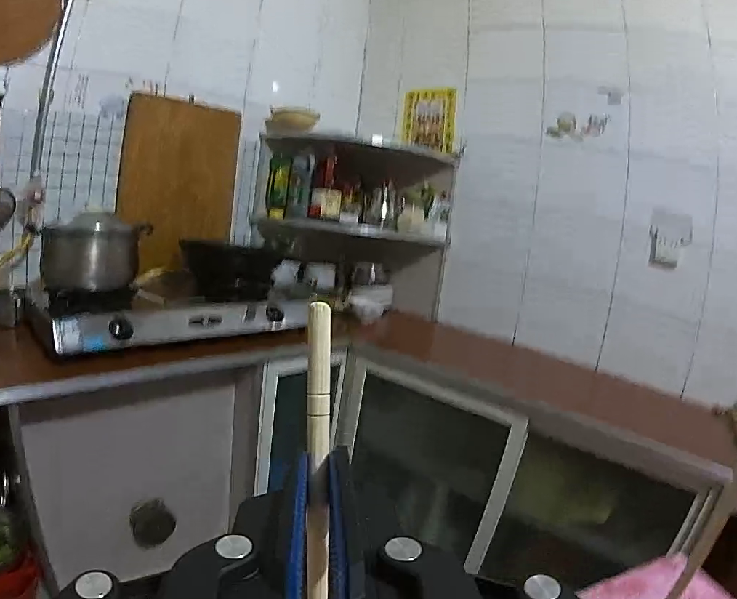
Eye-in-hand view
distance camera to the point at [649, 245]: 127.2 centimetres
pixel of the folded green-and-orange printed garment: not in this picture
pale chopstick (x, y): [319, 412]
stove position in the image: [172, 325]
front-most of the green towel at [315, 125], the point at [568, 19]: green towel not visible
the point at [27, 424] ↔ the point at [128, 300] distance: 38.1 centimetres
